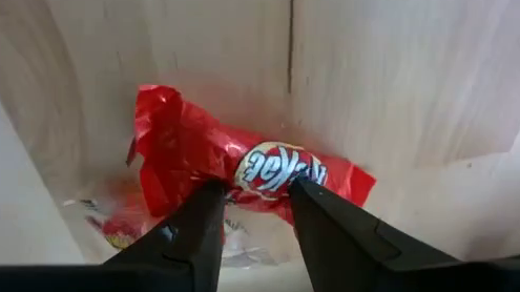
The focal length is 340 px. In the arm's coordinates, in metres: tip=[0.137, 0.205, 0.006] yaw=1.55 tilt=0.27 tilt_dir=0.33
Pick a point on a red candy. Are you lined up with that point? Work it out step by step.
Red candy: at (195, 150)
Spot straight below the gripper: (266, 194)
Error right in the image ~ -0.021 m
Error up in the image ~ 0.019 m
Image right, in the arm's axes = (cos(yaw), sin(yaw)) = (cos(1.55), sin(1.55)) = (0.021, 1.000)
Image up, in the arm's axes = (-sin(yaw), cos(yaw)) = (-1.000, 0.021)
Move = error right * image right + error up * image up = -0.021 * (0.021, 1.000) + 0.019 * (-1.000, 0.021) = (-0.019, -0.021) m
Goal = tip + move = (0.137, 0.205) + (-0.019, -0.021) = (0.118, 0.184) m
Length of the move = sqrt((-0.019)**2 + (-0.021)**2) = 0.028 m
Lined up (within 0.02 m)? 0.028 >= 0.02, so no
